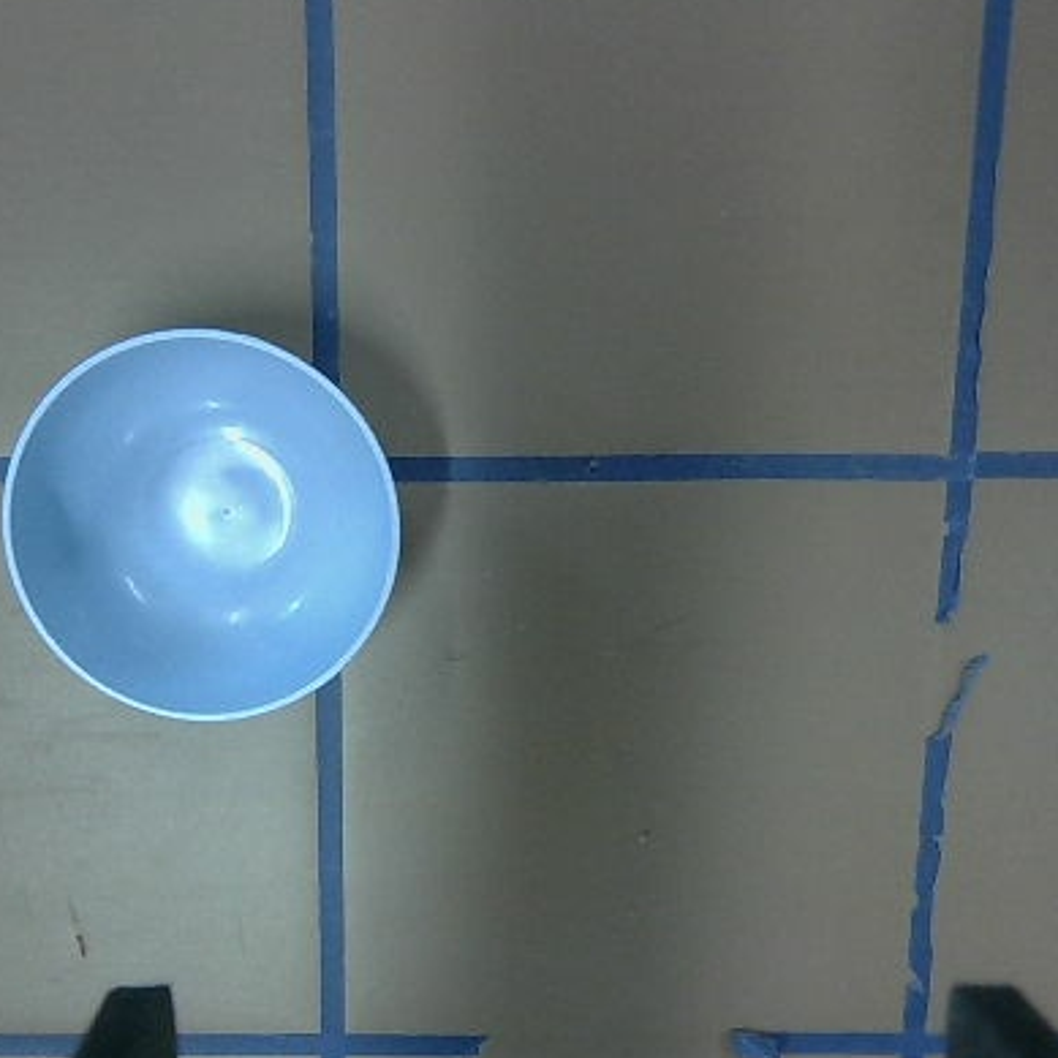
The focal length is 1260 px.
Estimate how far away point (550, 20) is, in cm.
45.1
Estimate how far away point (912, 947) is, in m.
0.518
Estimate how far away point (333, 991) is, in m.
0.526
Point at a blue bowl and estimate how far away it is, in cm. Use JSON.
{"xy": [202, 501], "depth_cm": 48.2}
